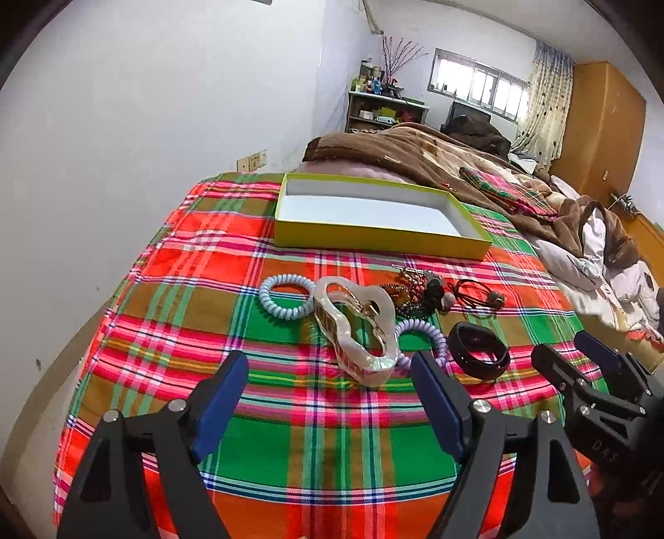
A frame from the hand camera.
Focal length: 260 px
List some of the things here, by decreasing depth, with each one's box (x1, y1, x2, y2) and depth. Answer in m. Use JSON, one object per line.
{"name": "brown blanket", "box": [303, 123, 639, 268], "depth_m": 0.712}
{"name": "black hair tie", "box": [448, 279, 506, 311], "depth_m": 0.235}
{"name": "black fitness band", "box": [447, 322, 511, 380], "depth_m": 0.195}
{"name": "white hair claw clip", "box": [313, 276, 399, 387], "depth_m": 0.188}

